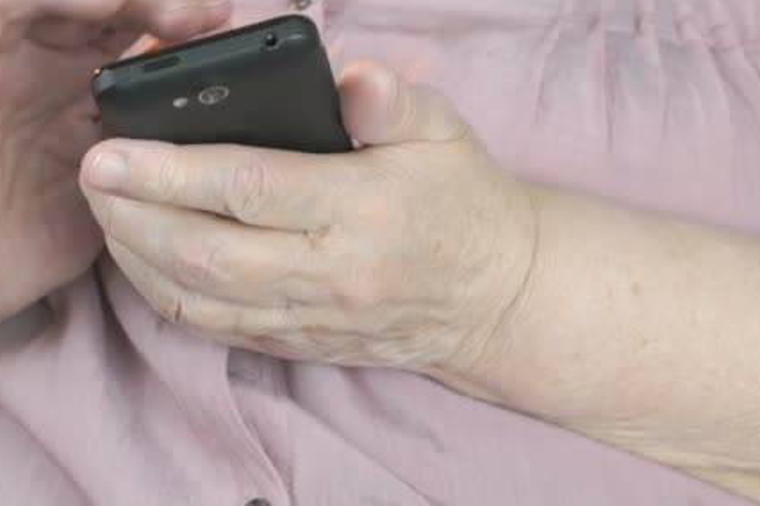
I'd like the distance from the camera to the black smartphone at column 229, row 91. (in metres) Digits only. 0.365
